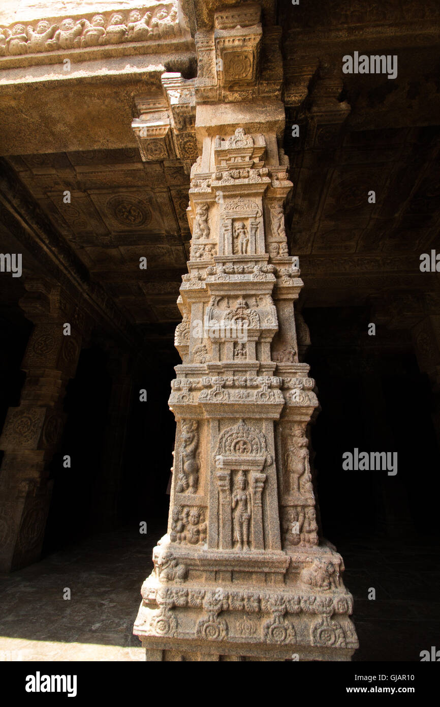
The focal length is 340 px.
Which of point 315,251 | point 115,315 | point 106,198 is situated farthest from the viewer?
point 115,315

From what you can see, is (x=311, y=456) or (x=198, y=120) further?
(x=198, y=120)

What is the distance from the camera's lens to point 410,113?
139 inches

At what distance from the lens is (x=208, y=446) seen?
2.08 meters

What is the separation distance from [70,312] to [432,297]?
22.3 feet

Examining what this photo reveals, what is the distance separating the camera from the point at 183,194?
4.82 metres

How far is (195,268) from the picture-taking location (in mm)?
2621

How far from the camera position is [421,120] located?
3.60 m

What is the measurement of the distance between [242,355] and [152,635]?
5.22ft

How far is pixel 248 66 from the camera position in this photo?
2918 millimetres

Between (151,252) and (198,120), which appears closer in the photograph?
(198,120)

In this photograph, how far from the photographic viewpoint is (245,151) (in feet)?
9.55

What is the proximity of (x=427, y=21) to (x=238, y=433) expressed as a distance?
3842 millimetres

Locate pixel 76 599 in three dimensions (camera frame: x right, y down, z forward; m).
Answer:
(-1.58, 2.73, 3.74)

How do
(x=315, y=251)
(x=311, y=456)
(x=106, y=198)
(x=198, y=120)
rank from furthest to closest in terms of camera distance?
(x=315, y=251), (x=106, y=198), (x=198, y=120), (x=311, y=456)

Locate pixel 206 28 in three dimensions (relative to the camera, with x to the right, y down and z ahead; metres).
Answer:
(-0.12, -3.00, 3.12)

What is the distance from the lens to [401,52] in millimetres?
3072

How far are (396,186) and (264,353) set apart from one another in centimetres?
406

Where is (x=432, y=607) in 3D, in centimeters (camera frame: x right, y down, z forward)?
(225, 268, 357)

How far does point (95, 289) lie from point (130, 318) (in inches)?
66.0

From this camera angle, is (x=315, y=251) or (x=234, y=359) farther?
(x=315, y=251)

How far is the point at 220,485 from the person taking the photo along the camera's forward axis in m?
1.95

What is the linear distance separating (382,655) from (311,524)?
1678mm
